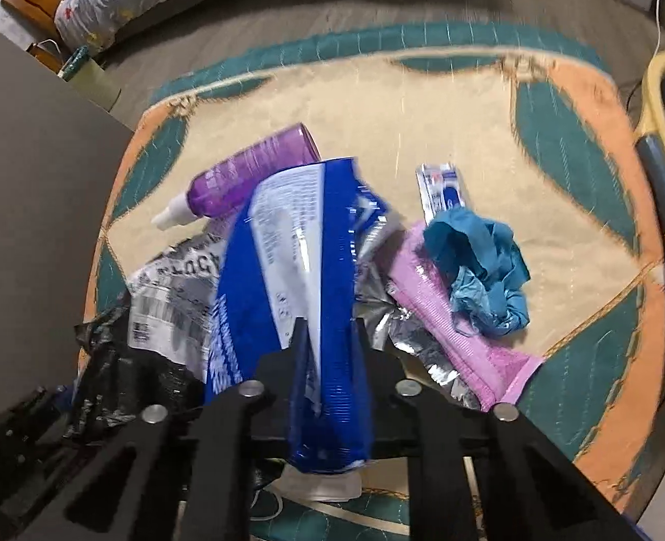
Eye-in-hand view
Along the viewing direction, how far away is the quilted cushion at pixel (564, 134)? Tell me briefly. Somewhere near 15.0 centimeters.
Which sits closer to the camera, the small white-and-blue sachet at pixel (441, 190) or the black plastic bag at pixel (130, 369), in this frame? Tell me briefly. The black plastic bag.
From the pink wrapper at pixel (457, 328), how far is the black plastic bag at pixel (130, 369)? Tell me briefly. Around 13.9 centimeters, point to point.
